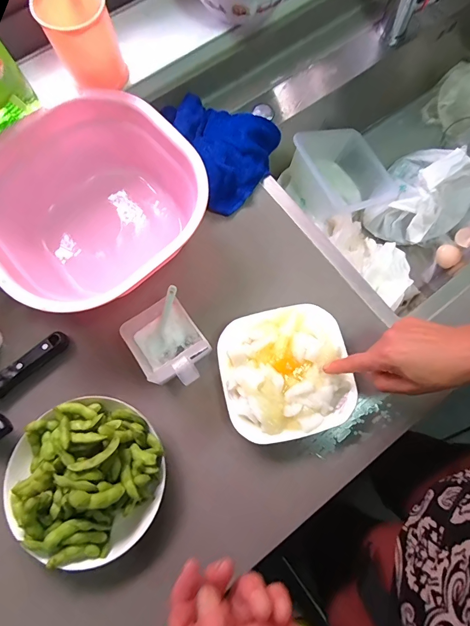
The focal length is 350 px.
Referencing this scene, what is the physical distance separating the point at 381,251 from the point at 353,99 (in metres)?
0.564

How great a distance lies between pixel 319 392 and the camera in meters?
0.421

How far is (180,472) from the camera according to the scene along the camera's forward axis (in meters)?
0.443

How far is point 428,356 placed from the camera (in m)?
0.339

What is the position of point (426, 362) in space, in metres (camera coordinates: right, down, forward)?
(0.189, 0.049, 0.338)

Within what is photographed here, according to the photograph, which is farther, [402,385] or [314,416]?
[314,416]

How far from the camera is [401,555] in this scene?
0.330m

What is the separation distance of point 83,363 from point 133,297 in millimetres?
111

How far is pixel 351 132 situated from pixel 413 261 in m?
0.277

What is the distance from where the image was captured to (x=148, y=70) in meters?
0.542

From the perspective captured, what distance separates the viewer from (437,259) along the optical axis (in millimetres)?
648

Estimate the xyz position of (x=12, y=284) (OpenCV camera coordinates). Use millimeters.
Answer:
(-243, -31, 402)

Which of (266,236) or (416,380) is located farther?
(266,236)

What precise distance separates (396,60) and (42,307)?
91.8cm

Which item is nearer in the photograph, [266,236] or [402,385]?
[402,385]

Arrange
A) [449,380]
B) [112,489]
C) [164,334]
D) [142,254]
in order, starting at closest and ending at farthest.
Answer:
[449,380], [112,489], [164,334], [142,254]

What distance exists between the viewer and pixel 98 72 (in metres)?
0.470

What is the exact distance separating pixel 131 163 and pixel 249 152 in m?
0.172

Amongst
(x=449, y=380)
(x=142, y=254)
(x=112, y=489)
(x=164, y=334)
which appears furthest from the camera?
(x=142, y=254)

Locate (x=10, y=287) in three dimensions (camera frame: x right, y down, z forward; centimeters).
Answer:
(-24.4, -2.8, 40.0)

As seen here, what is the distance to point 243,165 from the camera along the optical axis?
515mm

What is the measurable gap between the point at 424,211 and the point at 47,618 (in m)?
0.883

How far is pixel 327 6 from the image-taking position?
599 mm
